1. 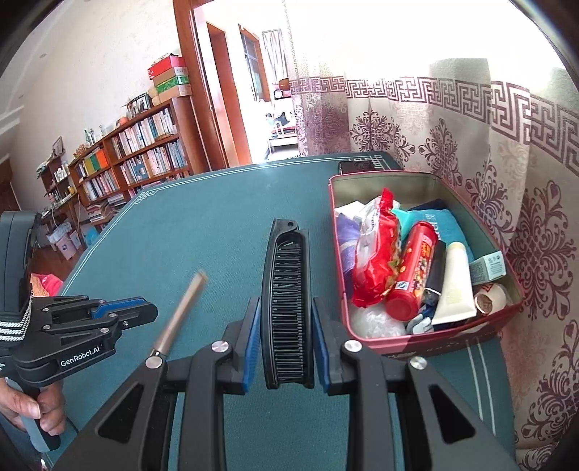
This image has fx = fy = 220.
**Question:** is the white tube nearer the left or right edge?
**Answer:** Right.

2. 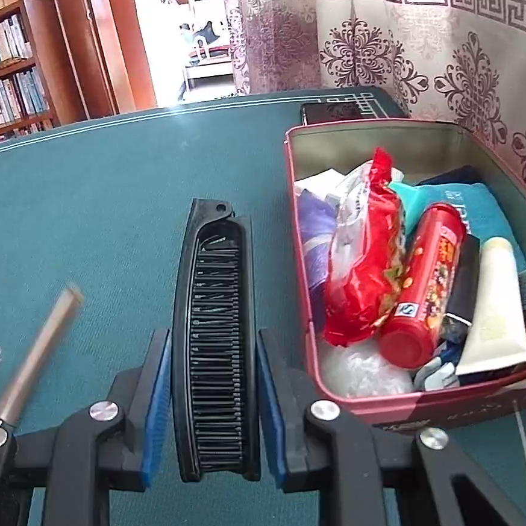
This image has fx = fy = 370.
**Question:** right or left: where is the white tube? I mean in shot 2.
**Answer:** Right.

